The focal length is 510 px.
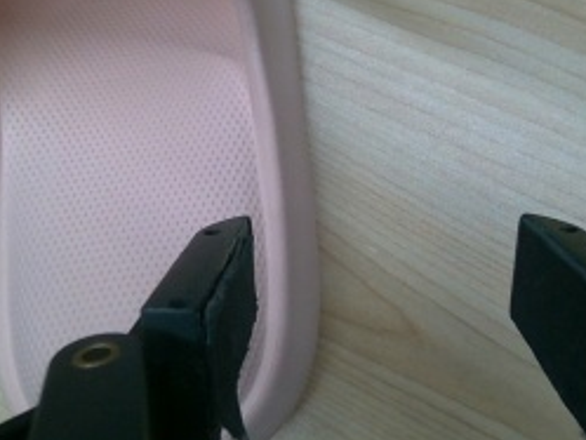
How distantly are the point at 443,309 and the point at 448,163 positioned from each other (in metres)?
0.05

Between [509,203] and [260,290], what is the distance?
0.08 m

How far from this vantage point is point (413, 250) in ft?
0.51

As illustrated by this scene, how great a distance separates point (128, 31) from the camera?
157 mm

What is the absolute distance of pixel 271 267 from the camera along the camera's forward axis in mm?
133

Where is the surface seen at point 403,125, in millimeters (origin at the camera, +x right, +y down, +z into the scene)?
(36, -31, 163)

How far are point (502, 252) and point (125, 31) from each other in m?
0.13

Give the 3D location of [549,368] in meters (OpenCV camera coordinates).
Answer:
(0.044, 0.025, 0.083)

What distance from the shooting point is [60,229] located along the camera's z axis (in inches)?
5.53

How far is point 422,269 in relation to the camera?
15.3 centimetres

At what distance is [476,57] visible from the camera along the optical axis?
0.17m

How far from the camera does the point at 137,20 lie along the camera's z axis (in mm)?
159

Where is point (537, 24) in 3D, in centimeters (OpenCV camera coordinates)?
(8.3, -6.6, 16.4)

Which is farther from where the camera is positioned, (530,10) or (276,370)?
(530,10)

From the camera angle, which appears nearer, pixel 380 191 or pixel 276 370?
pixel 276 370

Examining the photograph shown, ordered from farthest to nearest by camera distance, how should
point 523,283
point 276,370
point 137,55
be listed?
point 137,55, point 276,370, point 523,283

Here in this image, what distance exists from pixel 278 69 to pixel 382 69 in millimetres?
39

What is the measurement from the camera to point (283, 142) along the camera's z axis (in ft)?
0.47

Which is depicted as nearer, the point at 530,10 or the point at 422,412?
the point at 422,412

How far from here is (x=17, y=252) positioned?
0.14 meters

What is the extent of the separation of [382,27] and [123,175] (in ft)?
0.32

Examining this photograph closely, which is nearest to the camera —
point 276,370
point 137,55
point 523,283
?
point 523,283

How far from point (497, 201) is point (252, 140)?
0.253 ft
